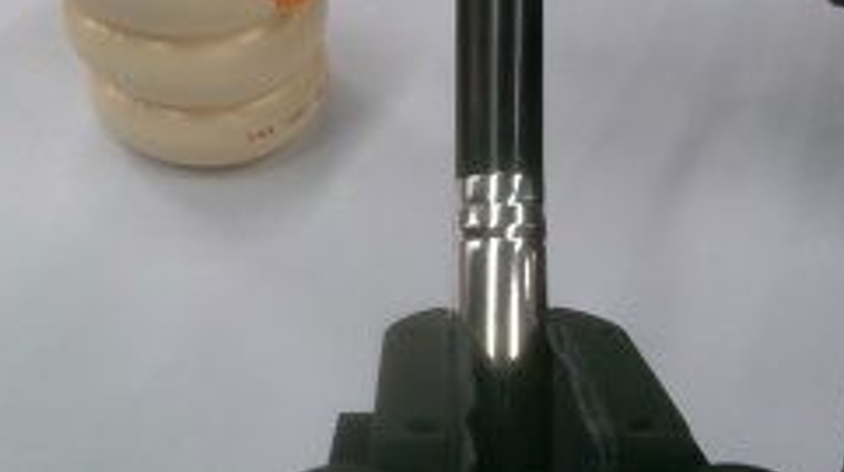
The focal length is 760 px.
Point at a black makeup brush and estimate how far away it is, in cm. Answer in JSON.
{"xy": [499, 99], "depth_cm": 8.4}
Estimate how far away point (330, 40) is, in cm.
38.1
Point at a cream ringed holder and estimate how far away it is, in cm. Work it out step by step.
Pixel: (183, 26)
Edges: (71, 36), (323, 36)
Size in the image = 323 - 71 = 252 px
Physical size ≈ 9.4 cm
Distance = focal length * physical size / size in the image = 760 * 9.4 / 252 = 28.3 cm
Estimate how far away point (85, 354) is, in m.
0.272
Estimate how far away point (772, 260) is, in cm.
32.5
